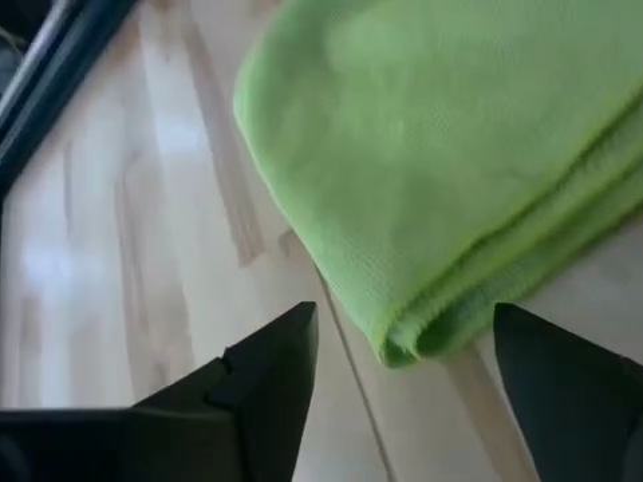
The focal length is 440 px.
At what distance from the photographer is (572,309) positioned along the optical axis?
0.108 metres

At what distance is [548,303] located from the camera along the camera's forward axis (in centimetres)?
11.2

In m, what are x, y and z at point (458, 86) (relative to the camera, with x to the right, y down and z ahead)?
(0.044, -0.050, 0.136)

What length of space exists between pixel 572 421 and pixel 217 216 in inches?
7.39

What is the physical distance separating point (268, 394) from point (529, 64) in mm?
117

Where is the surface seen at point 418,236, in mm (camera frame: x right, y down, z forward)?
(29, -1, 125)

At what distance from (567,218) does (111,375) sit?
0.847 feet

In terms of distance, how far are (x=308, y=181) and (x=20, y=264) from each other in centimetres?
36.9

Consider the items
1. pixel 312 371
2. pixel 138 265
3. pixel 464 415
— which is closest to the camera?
pixel 312 371

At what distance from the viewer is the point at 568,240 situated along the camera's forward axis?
0.359 feet

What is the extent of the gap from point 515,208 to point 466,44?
6.2 cm

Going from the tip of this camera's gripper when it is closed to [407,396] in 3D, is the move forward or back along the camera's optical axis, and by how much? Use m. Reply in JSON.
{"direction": "forward", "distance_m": 0.028}

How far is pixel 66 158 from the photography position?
0.389 metres

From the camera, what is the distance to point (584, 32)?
0.379ft

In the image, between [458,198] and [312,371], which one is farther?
[458,198]

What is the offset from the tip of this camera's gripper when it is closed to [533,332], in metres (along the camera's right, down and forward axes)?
(0.020, -0.002, -0.026)

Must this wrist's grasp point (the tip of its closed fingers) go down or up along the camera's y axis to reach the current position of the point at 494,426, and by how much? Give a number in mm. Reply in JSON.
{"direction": "down", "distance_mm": 32}

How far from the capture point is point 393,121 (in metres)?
0.148

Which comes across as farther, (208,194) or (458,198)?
(208,194)

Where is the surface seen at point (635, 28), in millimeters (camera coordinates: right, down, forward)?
(83, -56, 106)

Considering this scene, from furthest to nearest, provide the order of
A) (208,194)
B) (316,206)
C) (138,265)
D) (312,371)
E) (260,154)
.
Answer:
1. (138,265)
2. (208,194)
3. (260,154)
4. (316,206)
5. (312,371)

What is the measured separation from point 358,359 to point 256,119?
10.1 centimetres

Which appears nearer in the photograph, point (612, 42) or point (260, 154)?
point (612, 42)

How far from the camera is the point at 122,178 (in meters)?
0.308

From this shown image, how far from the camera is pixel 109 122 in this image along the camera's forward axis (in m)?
0.343

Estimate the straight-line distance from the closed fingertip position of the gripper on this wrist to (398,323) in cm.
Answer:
1.3

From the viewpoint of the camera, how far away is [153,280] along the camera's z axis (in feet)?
0.836
